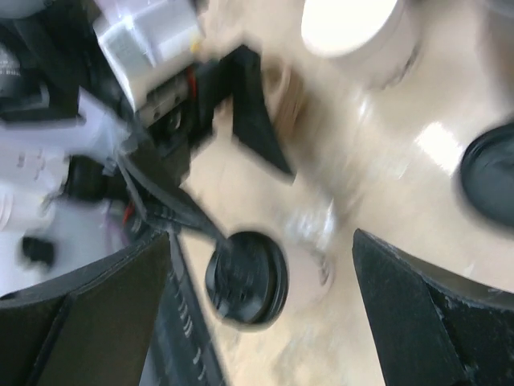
Relative to the gripper, is the black lid at pixel (246, 279) on the left?
Yes
How deep is the black lid at pixel (246, 279) relative to the fingertips, in the gripper's pointing direction? No need to be exact.
0.04 m
